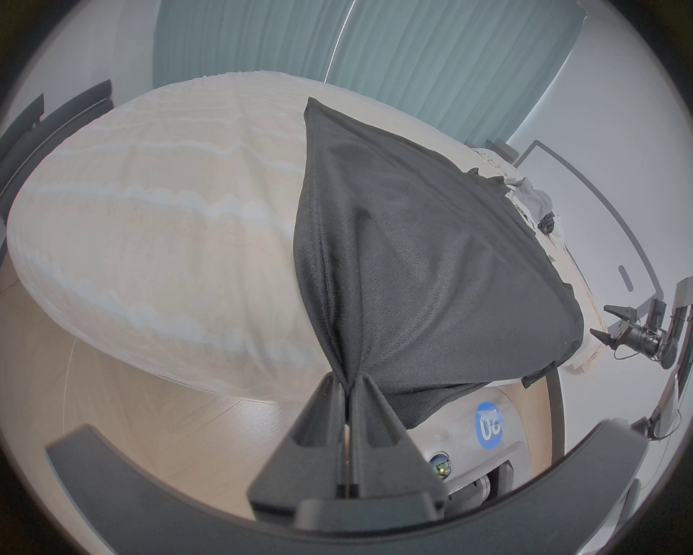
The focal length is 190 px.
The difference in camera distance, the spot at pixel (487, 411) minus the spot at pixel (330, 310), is 16.2 cm.
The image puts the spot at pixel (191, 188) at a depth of 10.0 cm.
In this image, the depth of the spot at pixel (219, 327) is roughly 8.1 cm.
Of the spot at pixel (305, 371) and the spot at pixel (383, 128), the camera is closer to the spot at pixel (305, 371).
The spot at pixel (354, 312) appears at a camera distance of 10.0 cm.
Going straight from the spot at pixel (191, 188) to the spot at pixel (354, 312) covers 13.8 cm.
